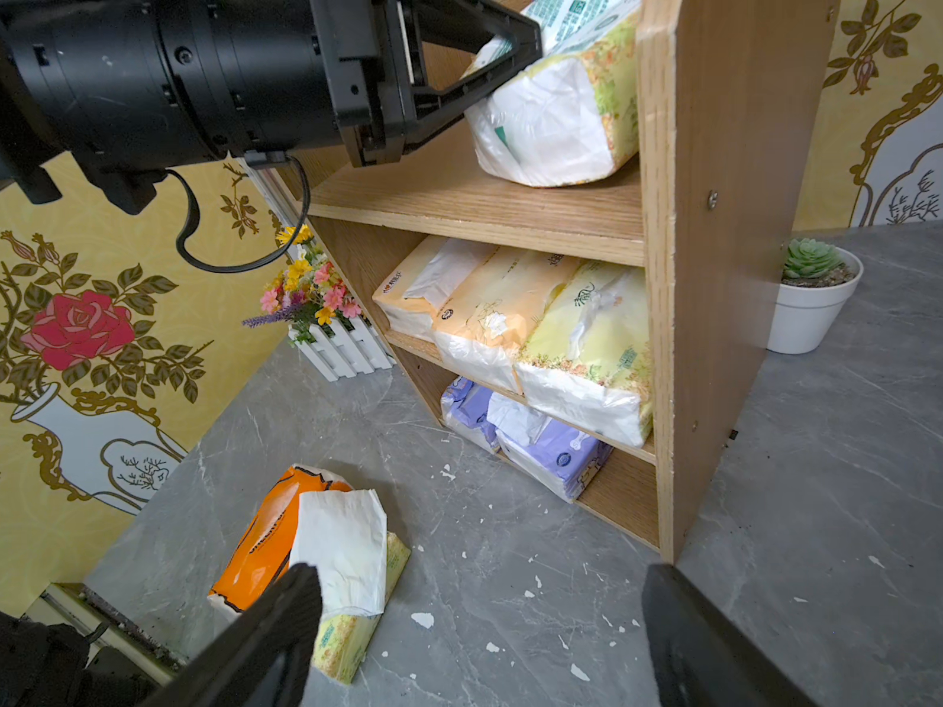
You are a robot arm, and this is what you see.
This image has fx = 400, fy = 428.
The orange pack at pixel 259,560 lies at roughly 0.41 m from the camera.
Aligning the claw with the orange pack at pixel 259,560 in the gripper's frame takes 0.22 m to the left and 0.27 m down.
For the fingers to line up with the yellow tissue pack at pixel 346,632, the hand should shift 0.12 m to the left.
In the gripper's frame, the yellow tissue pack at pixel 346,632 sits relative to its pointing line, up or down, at 0.29 m down.
